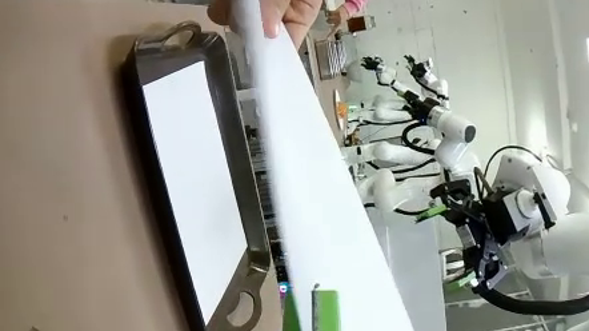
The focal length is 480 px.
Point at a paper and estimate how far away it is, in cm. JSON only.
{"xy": [183, 116], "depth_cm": 59.3}
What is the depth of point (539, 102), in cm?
423.5
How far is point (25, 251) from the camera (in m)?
0.305
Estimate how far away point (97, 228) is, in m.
0.397
